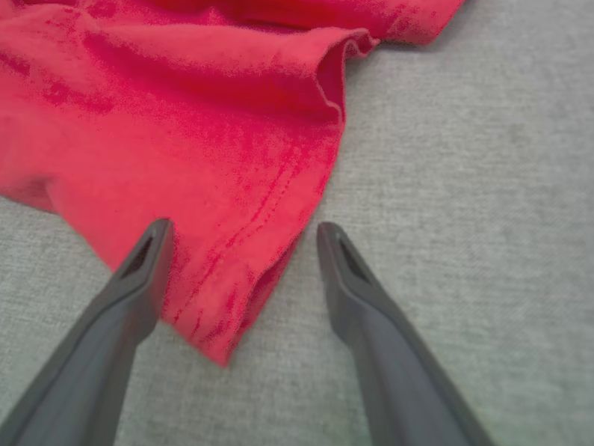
Input: Depth reading at the spot at 193,147? Reply in plain English.
Output: The camera is 0.14 meters from the spot at 193,147.
Input: Give an estimate of the distance between the spot at 193,147 and the spot at 195,334. Reply in plain English.
Output: Straight line: 0.07 meters.
Input: Estimate the camera's range to the spot at 382,208. Reply in plain English.
Output: Looks like 0.11 meters.
Input: What depth does the camera see the spot at 556,96 at? Reply in plain English.
Output: Roughly 0.13 meters from the viewpoint.
Input: How far away from the viewer does the spot at 296,436 sit? Reply in plain English.
Output: 0.09 meters from the camera.
Input: Guess how far the spot at 325,426 is from the lens. Reply in plain English.
Output: I'd say 0.09 meters.
Input: How far back from the lens is the spot at 195,334? Reply in plain English.
Output: Roughly 0.09 meters.
